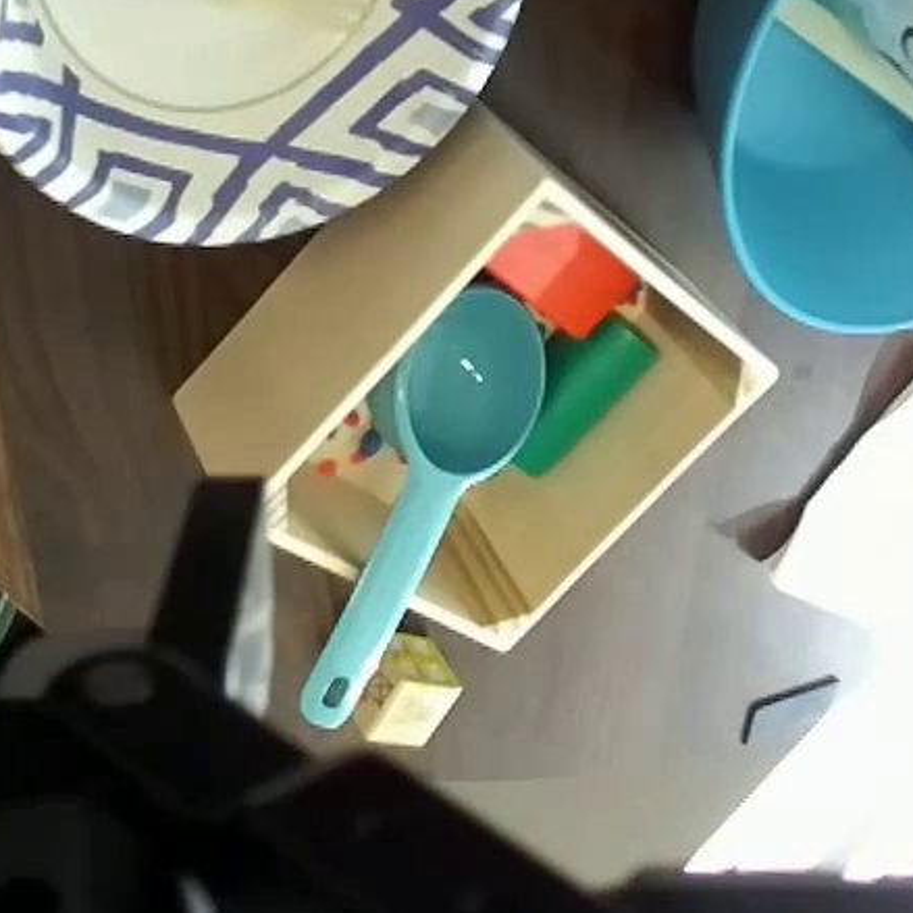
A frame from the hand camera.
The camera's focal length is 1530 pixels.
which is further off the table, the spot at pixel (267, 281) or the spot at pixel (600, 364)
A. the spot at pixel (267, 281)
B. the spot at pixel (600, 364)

B

